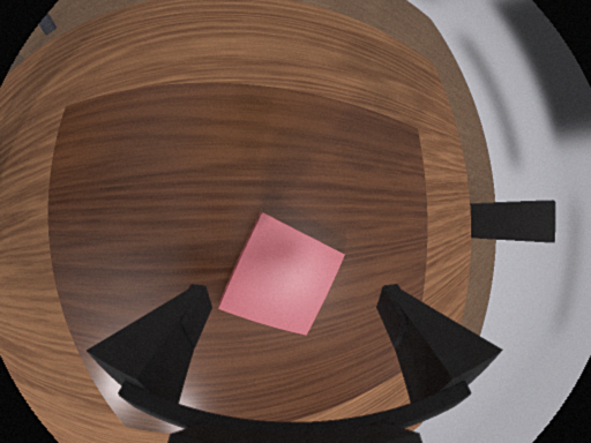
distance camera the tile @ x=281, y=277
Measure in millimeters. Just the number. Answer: 127
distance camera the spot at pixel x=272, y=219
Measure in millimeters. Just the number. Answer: 125
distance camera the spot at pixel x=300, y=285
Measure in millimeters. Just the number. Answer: 132
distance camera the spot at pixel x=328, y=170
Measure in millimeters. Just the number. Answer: 148
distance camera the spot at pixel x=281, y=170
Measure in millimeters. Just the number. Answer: 135
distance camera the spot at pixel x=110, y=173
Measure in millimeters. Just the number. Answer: 92
